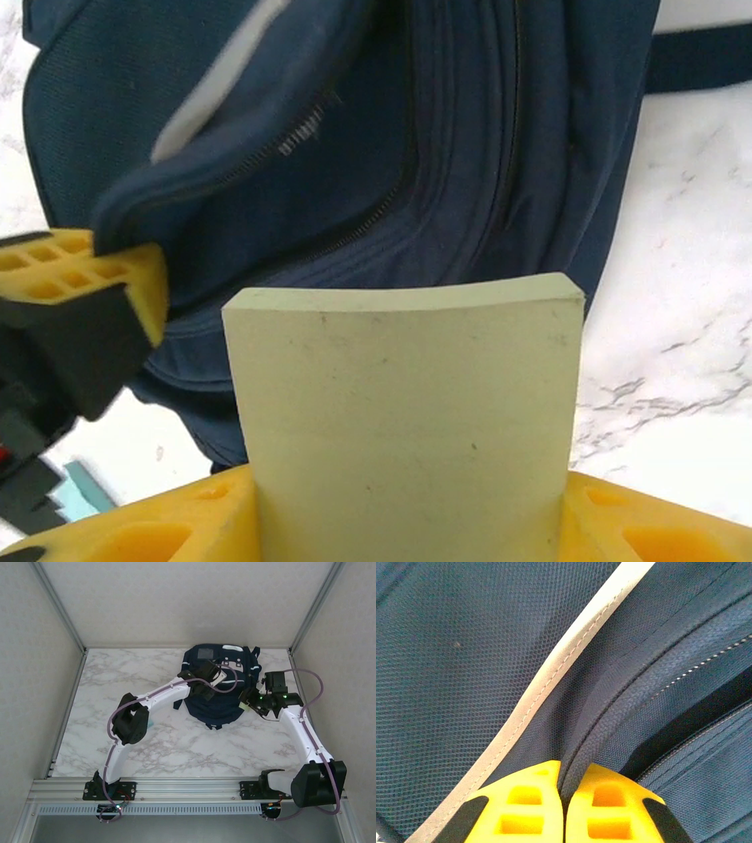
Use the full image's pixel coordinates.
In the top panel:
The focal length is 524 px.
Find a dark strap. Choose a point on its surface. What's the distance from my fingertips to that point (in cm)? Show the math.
Where the fingertips would meet: at (415, 486), depth ≈ 9.4 cm
Dark strap: at (741, 55), depth ≈ 19.5 cm
Forward = object depth - fingertip depth = 19.5 - 9.4 = 10.1 cm
Right of the fingertips ≈ 12.4 cm
Down from the fingertips ≈ -12.4 cm
Total distance = sqrt(forward^2 + right^2 + down^2) = sqrt(10.1^2 + 12.4^2 + (-12.4)^2) = 20.2 cm
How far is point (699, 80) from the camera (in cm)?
20.2
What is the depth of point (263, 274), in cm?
20.8
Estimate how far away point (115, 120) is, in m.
0.238
